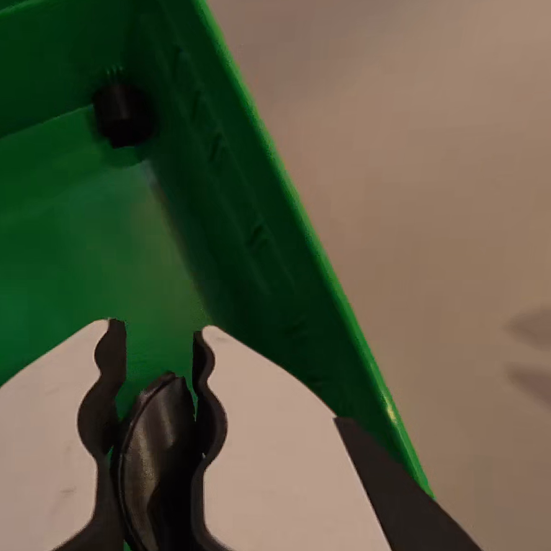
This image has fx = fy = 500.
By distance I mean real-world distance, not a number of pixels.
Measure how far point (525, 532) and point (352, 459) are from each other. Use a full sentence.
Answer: Point (525, 532) and point (352, 459) sit about 274 millimeters from each other.
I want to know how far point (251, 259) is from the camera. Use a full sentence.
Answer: The distance from the camera to point (251, 259) comes out to 253 millimeters.
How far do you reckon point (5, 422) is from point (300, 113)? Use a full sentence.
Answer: Point (300, 113) lies at a distance from point (5, 422) of about 296 millimeters.
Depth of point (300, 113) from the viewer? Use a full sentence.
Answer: By my estimate, point (300, 113) is 343 millimeters from the camera.
